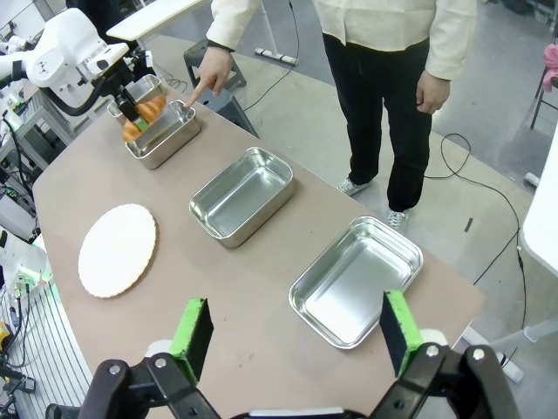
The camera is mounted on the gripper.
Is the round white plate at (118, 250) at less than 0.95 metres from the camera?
yes
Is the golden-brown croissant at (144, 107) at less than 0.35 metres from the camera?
no
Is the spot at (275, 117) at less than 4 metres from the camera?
yes
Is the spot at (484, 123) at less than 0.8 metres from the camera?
no
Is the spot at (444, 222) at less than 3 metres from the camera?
yes
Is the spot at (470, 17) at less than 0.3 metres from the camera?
no
